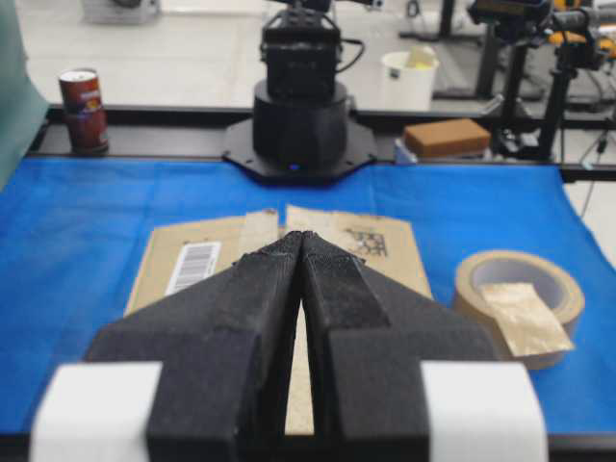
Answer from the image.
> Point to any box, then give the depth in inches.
x=184, y=255, 17.7in
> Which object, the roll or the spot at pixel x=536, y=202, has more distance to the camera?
The spot at pixel x=536, y=202.
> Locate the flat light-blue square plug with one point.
Can't see any flat light-blue square plug.
